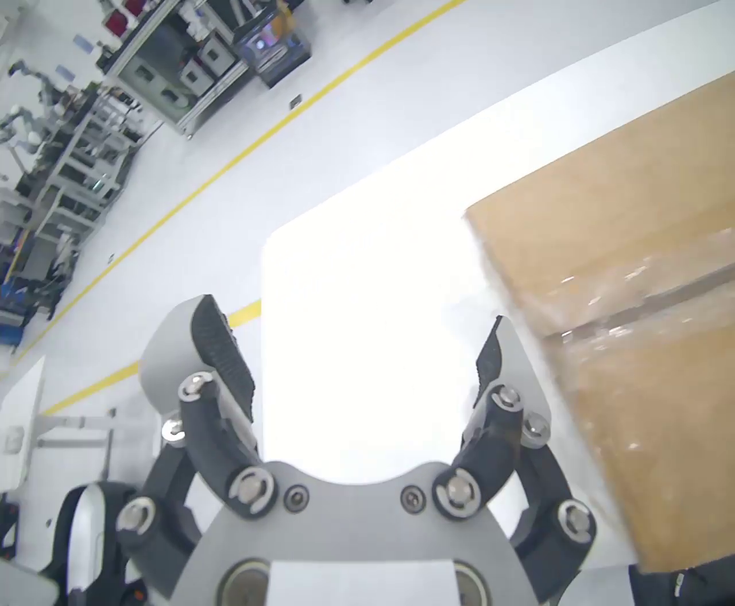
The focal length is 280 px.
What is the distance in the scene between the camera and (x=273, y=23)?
75.97 inches

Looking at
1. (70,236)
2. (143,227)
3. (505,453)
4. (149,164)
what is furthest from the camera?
(70,236)

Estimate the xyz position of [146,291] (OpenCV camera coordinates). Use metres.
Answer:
(-1.754, -0.118, 2.213)

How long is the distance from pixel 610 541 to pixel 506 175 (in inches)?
16.99

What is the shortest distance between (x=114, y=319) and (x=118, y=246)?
1.085 m

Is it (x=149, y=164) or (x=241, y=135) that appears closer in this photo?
(x=241, y=135)

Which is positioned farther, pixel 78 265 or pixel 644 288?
pixel 78 265

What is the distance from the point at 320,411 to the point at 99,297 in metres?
3.557

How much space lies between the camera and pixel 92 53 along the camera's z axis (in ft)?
12.964

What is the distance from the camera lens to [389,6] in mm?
1812

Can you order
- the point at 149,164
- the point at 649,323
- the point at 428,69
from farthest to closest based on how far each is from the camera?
the point at 149,164 → the point at 428,69 → the point at 649,323

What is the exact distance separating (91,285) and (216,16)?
3053 millimetres

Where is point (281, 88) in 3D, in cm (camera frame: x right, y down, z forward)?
(-62.4, -176.9, 216.1)

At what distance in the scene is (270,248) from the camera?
59.8cm

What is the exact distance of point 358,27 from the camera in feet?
6.271

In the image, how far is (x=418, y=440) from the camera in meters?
0.334

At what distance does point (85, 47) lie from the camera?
3860mm

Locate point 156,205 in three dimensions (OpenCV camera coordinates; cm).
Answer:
(-204.1, -101.8, 269.4)

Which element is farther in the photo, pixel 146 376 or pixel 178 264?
pixel 178 264

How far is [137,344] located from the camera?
2002 mm

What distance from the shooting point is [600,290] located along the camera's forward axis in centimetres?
15.6

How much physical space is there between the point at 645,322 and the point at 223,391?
209mm

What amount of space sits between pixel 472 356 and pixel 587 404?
19.1cm
